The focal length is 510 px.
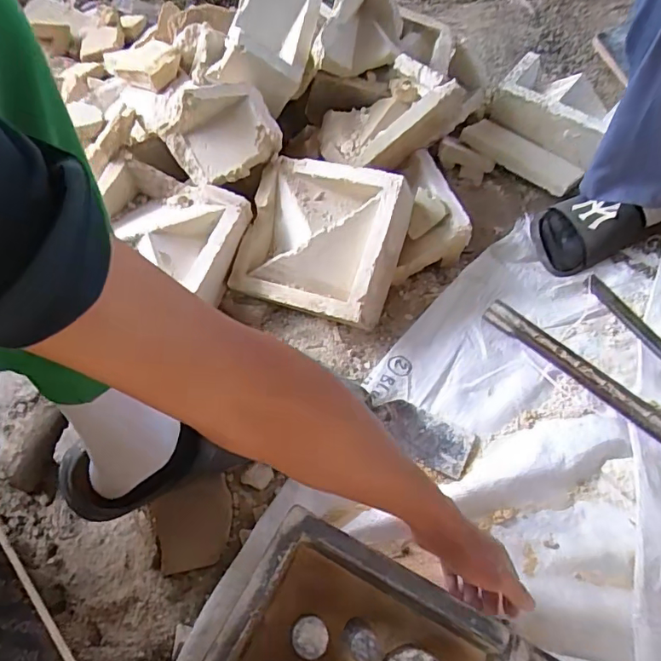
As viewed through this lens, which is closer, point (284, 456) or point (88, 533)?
point (284, 456)

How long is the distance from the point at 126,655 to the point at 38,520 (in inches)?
7.35

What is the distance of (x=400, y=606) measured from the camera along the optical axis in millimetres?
482

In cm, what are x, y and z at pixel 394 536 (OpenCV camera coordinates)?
(7.4, 23.7, 57.6)

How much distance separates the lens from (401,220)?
683 millimetres

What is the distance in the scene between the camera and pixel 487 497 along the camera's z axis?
579 mm

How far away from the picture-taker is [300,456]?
332mm

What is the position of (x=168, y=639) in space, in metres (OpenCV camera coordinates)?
(-0.172, 0.328, 0.519)

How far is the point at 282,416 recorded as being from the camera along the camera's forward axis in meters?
0.30

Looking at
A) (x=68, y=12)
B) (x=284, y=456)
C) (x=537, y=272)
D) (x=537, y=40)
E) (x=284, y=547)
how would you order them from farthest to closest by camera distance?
(x=537, y=40) → (x=68, y=12) → (x=537, y=272) → (x=284, y=547) → (x=284, y=456)

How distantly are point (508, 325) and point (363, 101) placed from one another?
1.312 feet

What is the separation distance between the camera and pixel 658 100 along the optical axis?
0.64 metres

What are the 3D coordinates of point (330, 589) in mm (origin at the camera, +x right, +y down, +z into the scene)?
(0, 257, 493)

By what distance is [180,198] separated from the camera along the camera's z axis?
2.290 ft

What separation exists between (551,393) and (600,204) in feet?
0.94

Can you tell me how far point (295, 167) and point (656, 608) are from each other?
65.4 cm

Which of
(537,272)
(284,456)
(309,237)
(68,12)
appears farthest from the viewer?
(68,12)

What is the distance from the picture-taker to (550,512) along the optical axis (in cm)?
58.5

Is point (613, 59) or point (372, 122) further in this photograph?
point (613, 59)

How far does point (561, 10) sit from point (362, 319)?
95.0cm

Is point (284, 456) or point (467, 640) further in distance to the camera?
point (467, 640)

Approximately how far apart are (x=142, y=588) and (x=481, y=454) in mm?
422

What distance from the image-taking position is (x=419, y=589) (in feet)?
1.46
